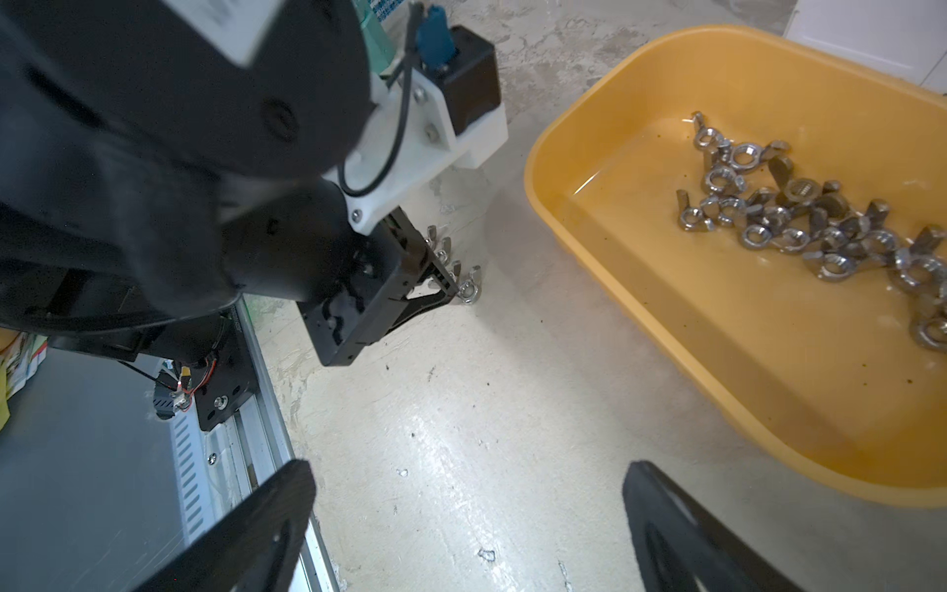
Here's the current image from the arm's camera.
the yellow box at <797, 350> forward distance from tips along the tool axis: 99mm
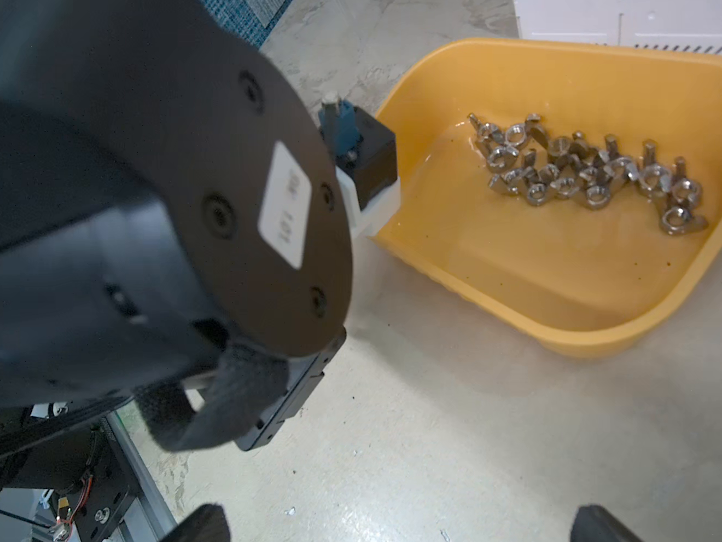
the yellow box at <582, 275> forward distance from tips along the tool axis: 171mm
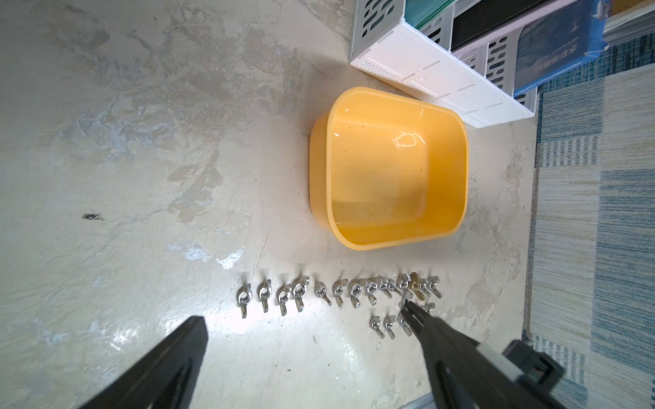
the shallow yellow-orange plastic storage box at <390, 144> forward distance from tips along the tool axis: 282mm
